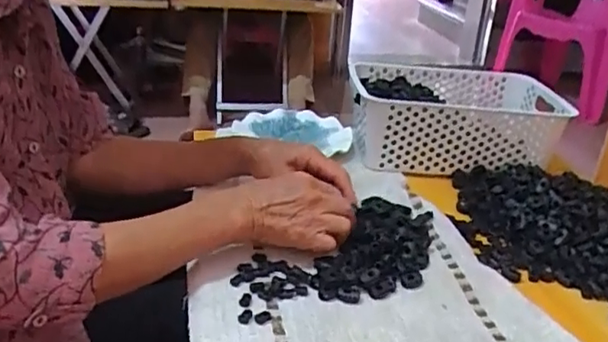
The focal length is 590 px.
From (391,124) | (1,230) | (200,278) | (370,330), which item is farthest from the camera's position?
(391,124)

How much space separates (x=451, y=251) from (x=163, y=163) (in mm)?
364

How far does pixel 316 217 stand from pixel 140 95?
66.53 inches

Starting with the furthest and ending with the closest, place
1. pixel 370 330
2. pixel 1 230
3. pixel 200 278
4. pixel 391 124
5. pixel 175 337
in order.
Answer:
pixel 391 124 > pixel 175 337 > pixel 200 278 > pixel 370 330 > pixel 1 230

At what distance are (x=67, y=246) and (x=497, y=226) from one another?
48.6 cm

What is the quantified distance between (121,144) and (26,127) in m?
0.14

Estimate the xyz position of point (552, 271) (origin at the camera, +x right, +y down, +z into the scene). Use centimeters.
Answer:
(27.1, 11.0, 64.4)

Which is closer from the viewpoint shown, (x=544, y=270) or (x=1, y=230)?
(x=1, y=230)

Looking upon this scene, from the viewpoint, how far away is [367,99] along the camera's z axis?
0.81m

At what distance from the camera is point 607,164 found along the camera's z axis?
0.85 meters

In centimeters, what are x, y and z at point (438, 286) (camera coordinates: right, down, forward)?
(13.8, 11.8, 60.4)

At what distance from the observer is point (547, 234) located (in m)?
0.69

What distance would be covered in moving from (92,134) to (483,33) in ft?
7.88

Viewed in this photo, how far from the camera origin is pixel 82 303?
1.665ft

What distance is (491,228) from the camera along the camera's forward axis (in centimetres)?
71.8

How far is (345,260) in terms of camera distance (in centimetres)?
60.0

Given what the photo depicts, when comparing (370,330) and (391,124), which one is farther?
(391,124)

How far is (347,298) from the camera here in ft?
1.90

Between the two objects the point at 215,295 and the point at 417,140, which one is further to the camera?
the point at 417,140

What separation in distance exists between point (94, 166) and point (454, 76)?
1.889 ft

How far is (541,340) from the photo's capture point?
54.2 centimetres

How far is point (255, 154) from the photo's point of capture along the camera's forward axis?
0.71 m

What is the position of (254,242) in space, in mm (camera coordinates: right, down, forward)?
(-51, 74, 609)
